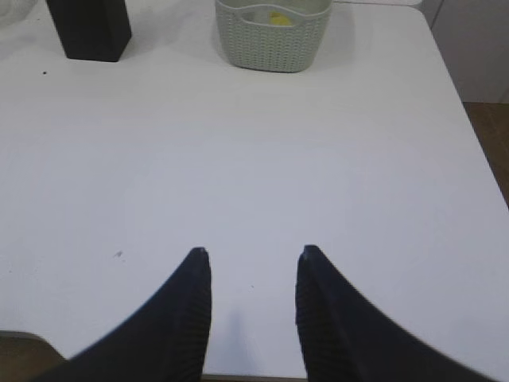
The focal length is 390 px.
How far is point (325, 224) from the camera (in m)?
0.39
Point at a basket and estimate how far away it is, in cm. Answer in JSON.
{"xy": [274, 36], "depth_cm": 49.1}
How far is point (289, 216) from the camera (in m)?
0.39
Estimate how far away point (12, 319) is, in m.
0.32
